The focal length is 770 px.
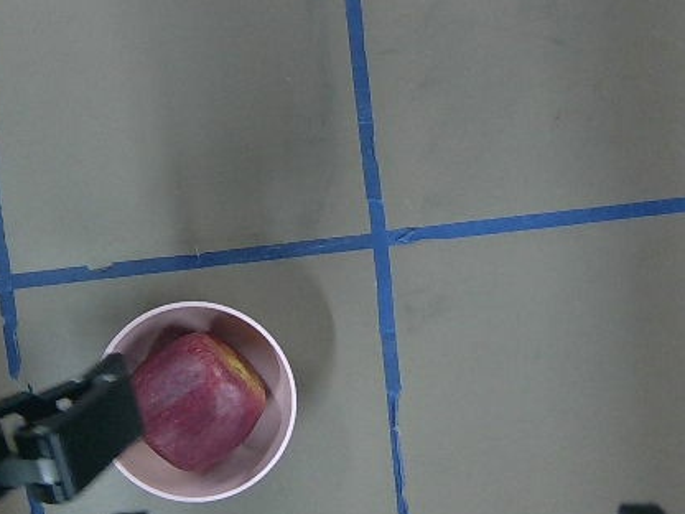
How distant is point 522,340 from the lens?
512 mm

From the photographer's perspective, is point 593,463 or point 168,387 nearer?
point 168,387

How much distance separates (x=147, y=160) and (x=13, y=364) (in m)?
0.160

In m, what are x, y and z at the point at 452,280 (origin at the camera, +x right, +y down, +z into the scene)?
(0.072, 0.016, 0.506)

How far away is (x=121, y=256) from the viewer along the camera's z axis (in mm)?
493

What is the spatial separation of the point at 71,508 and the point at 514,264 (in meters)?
0.336

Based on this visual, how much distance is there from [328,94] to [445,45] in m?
0.082

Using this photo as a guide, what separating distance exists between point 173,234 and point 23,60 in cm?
14.4

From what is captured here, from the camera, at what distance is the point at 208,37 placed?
19.01 inches

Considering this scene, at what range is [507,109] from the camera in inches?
19.63

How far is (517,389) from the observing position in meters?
0.515

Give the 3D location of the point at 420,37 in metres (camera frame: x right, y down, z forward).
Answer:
(0.050, -0.141, 0.491)

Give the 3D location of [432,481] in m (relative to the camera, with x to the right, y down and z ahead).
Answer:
(0.060, 0.151, 0.518)

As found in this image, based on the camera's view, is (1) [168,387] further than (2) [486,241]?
No

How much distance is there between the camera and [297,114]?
0.491m

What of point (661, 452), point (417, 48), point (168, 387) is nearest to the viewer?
point (168, 387)

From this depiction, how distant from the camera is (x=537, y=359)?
1.686 ft

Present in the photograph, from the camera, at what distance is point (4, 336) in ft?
1.615

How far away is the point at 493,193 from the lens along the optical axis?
503mm

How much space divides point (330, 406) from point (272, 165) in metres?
0.164

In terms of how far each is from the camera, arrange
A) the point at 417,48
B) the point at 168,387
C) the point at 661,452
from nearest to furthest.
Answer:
the point at 168,387 < the point at 417,48 < the point at 661,452

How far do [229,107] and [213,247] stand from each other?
9.1cm

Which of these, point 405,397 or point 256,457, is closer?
point 256,457
